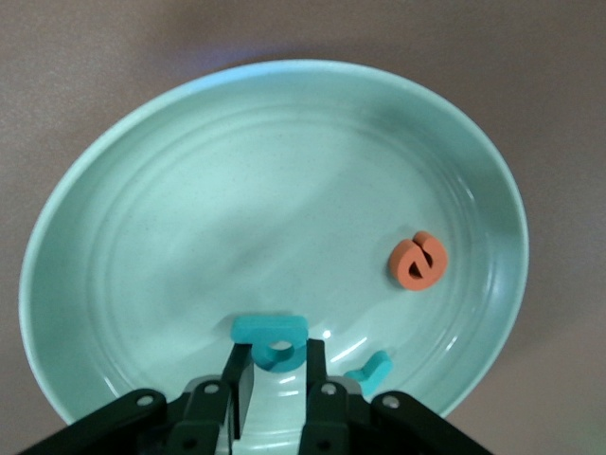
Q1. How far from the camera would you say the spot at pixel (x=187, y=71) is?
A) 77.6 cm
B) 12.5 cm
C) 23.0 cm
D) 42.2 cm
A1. B)

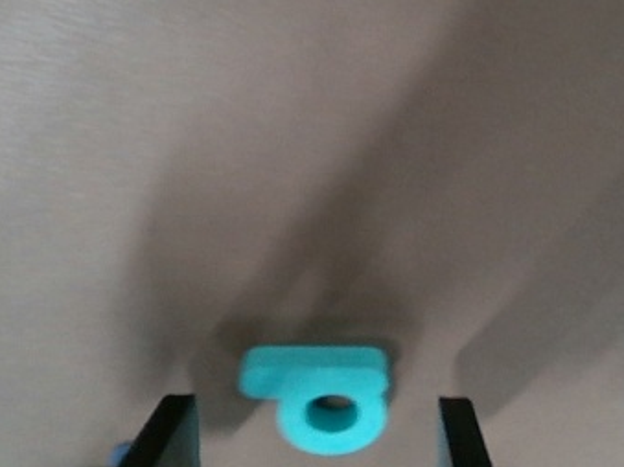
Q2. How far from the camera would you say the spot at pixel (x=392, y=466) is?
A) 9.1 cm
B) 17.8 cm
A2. B)

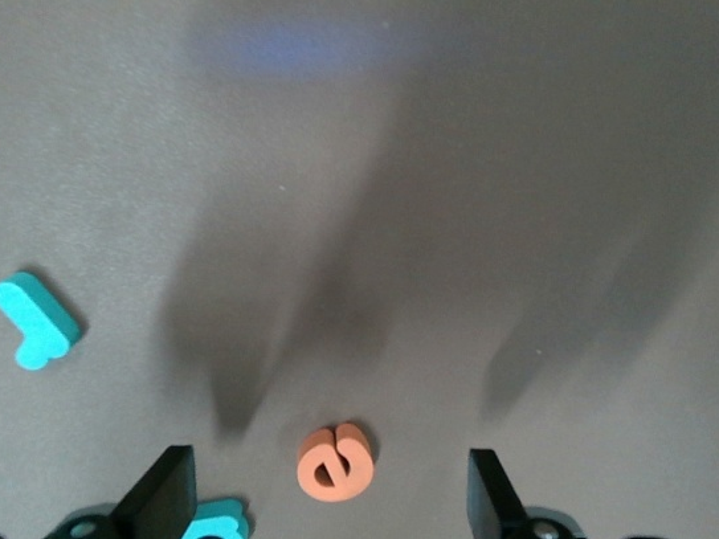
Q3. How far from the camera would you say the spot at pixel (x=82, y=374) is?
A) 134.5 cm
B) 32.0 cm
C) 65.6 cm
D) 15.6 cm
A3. D)

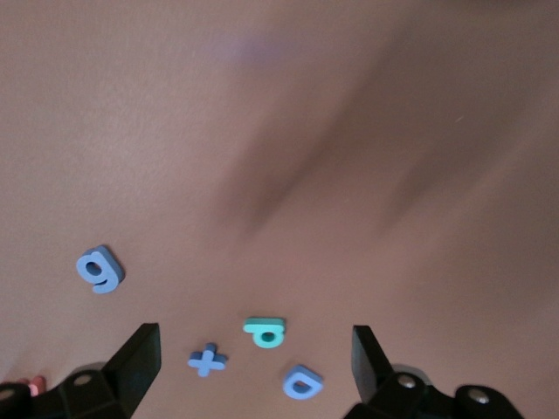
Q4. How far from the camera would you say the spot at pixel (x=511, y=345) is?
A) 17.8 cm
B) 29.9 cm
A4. B)

